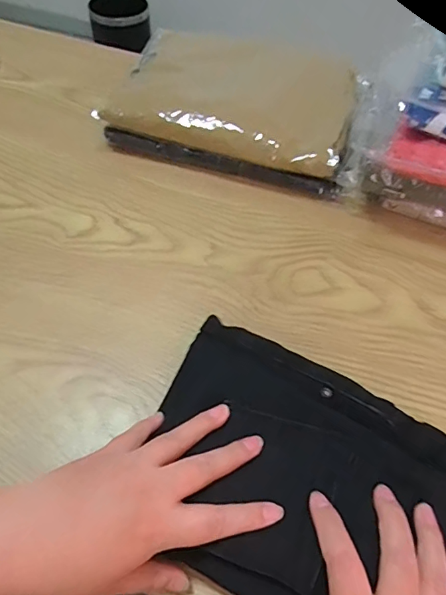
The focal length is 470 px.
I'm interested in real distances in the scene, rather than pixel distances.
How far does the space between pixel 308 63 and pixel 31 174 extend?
353mm

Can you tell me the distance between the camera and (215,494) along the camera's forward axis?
291 millimetres

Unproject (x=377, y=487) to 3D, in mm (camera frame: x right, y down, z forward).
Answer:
(101, 124, 304)

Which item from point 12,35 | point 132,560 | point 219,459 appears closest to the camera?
point 132,560

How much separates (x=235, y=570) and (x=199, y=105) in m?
0.445

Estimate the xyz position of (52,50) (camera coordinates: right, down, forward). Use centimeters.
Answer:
(-23.1, -33.5, 63.3)

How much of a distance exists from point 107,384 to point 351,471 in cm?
20.0

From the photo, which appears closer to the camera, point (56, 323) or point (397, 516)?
point (397, 516)

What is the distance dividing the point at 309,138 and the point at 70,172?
0.268m

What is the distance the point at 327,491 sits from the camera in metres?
0.304

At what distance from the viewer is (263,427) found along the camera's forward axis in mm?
333

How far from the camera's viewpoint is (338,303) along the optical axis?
1.439ft

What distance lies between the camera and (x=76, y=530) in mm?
250

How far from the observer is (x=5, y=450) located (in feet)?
1.145

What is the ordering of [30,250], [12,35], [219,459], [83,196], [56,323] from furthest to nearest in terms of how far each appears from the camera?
[12,35], [83,196], [30,250], [56,323], [219,459]

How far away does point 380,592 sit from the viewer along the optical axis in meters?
0.258

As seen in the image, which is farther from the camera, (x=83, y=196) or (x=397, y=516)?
(x=83, y=196)

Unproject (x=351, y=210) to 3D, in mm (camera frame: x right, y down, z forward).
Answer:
(140, -95, 509)

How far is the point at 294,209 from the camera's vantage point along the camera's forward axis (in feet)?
1.644

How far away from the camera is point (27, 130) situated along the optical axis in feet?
1.856

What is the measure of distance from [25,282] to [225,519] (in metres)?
0.284

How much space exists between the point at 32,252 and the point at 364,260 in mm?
328

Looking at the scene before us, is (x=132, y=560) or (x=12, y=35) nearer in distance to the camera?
(x=132, y=560)
